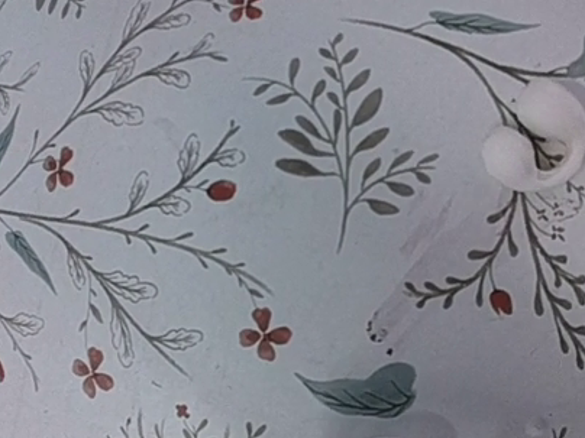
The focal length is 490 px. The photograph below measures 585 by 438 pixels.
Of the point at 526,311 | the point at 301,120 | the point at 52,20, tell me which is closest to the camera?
the point at 526,311

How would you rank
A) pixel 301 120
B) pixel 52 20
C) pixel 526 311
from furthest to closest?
pixel 52 20, pixel 301 120, pixel 526 311

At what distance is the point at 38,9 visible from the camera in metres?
0.160

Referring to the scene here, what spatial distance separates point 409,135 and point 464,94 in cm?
1.8

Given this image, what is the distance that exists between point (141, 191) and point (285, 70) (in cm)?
5.2

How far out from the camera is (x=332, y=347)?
0.378 feet

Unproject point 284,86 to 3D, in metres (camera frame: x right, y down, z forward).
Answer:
(-0.003, -0.035, 0.129)

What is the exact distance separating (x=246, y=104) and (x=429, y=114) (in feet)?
0.158

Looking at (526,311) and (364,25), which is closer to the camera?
(526,311)

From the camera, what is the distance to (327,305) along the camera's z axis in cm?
11.7

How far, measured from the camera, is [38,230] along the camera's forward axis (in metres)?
0.143

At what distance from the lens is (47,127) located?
0.486ft

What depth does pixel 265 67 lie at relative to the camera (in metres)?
0.131

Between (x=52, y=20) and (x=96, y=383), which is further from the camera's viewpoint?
(x=52, y=20)

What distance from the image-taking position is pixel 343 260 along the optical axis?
0.386 ft

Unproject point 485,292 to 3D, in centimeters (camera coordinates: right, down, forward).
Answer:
(4.5, 1.7, 10.8)

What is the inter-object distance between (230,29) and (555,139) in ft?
0.307

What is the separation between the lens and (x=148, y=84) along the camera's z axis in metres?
0.140

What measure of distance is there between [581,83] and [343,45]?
0.210 ft

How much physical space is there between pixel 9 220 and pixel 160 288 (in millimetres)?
64

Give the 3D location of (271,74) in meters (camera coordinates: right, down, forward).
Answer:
(-0.006, -0.039, 0.130)

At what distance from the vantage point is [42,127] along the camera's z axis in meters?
0.149

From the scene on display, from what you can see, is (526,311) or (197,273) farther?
(197,273)
